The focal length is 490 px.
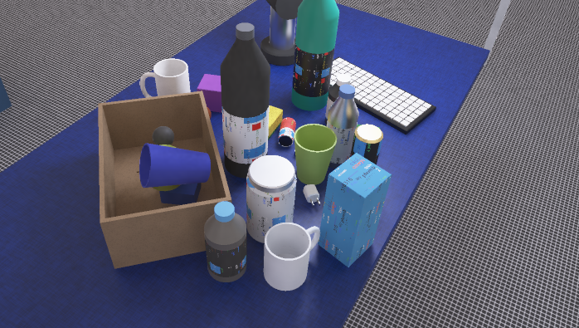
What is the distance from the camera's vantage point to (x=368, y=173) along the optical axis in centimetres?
76.6

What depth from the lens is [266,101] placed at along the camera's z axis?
0.89 meters

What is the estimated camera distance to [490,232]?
1.75m

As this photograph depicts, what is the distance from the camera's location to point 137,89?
1.18 m

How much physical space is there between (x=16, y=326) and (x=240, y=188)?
43.1 centimetres

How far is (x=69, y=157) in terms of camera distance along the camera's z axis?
39.56 inches

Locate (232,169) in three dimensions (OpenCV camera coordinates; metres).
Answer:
(-0.113, 0.012, 0.984)

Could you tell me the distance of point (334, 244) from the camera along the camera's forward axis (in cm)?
84.6

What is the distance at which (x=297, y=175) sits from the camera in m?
1.00

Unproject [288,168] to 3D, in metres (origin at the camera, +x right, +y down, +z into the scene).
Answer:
(-0.002, 0.007, 0.808)

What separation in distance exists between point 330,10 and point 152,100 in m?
0.40

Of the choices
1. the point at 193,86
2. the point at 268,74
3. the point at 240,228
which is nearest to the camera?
the point at 240,228

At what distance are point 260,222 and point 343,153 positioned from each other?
255mm

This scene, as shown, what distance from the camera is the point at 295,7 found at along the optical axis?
118.9 centimetres

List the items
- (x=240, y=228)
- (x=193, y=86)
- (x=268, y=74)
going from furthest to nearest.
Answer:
(x=193, y=86)
(x=268, y=74)
(x=240, y=228)

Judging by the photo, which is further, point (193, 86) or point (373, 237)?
point (193, 86)

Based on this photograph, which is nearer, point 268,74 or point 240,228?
point 240,228

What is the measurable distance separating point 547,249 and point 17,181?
5.333 feet

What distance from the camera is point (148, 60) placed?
2408 mm

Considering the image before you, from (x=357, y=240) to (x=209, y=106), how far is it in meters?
0.50

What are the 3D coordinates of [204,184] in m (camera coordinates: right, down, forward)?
(-0.167, 0.041, 0.968)

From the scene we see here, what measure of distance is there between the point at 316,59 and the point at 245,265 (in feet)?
1.56
